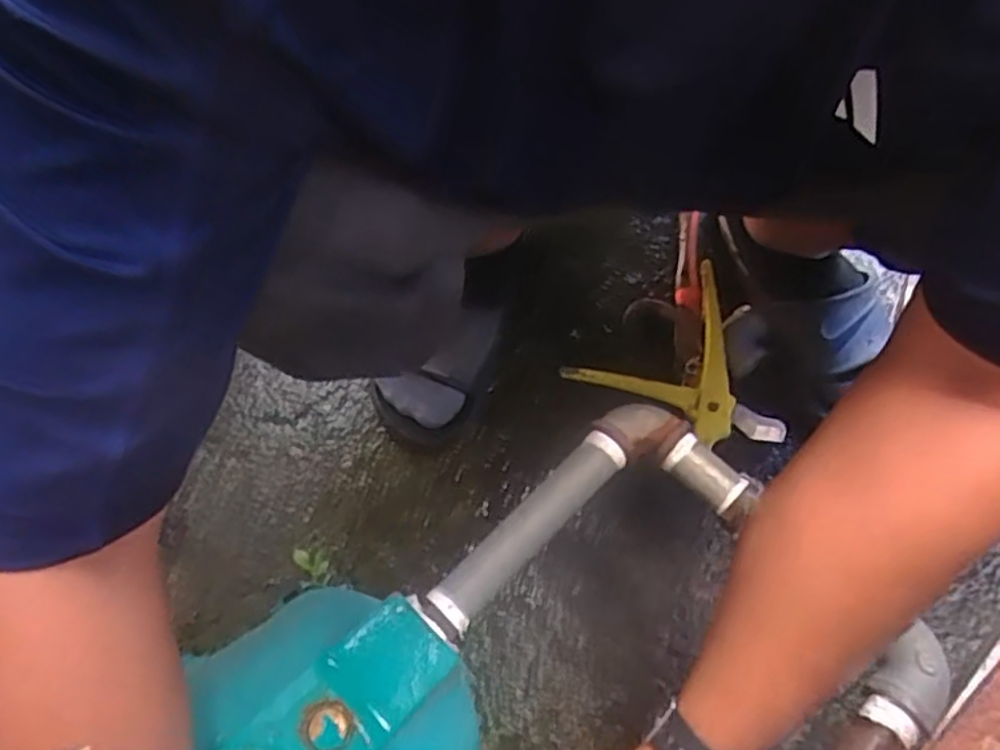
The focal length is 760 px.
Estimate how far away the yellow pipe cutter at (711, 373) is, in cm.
68.1
